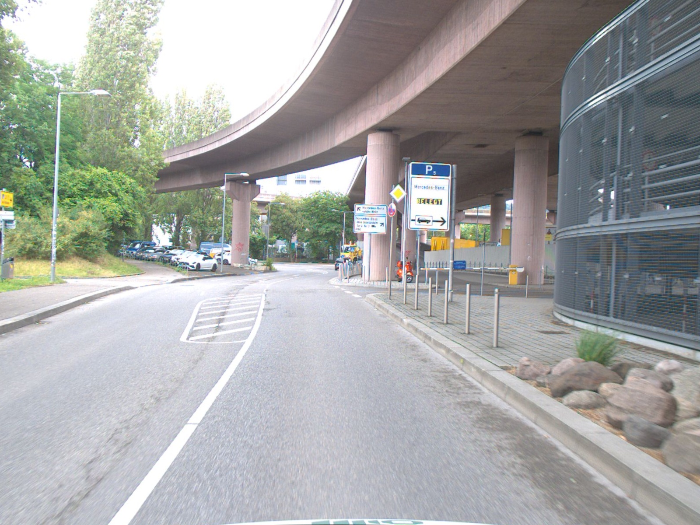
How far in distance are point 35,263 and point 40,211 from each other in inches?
298

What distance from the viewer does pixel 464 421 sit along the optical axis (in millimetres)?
6889

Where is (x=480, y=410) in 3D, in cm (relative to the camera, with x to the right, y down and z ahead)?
(135, 146, 738)

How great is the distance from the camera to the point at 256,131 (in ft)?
201

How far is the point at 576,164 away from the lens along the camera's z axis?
54.2 ft

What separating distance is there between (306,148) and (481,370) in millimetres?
51180

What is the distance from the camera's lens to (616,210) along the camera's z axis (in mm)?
13965

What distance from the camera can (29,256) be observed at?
40.3 metres

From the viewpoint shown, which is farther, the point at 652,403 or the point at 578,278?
the point at 578,278

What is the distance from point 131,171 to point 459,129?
980 inches

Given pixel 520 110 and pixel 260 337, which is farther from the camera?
pixel 520 110

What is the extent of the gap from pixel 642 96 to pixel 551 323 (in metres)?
5.28

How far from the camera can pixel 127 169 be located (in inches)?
2069

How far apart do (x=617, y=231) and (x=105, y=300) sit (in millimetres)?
16858

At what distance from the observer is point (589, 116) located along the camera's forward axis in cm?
1569

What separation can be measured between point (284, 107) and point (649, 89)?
39044 millimetres

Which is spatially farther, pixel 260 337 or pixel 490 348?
pixel 260 337

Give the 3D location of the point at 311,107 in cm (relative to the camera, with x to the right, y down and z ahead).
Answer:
(-275, -1053, 5038)

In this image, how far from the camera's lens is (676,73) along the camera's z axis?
1197cm

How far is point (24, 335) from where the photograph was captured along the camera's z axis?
13.5 m

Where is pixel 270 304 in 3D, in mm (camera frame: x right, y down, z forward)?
(-2524, 1268, 22208)

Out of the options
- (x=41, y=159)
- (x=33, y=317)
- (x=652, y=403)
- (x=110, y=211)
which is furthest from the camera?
(x=41, y=159)

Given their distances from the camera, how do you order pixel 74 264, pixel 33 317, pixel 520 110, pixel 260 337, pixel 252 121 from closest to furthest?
pixel 260 337 < pixel 33 317 < pixel 520 110 < pixel 74 264 < pixel 252 121
